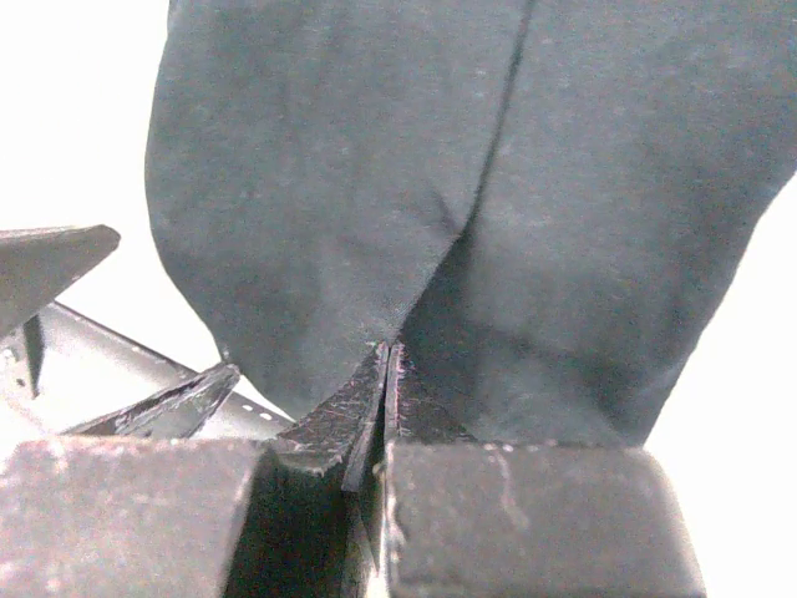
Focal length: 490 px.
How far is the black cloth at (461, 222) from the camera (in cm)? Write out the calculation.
True size ≈ 19.7 cm
Endpoints: (152, 222), (755, 222)
Size in pixels = 755 - 152 = 603 px
Depth = focal length * true size / size in pixels = 490 * 19.7 / 603 = 16.0 cm
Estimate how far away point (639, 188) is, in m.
0.141
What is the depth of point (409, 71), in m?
0.151
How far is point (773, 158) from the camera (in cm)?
12.6
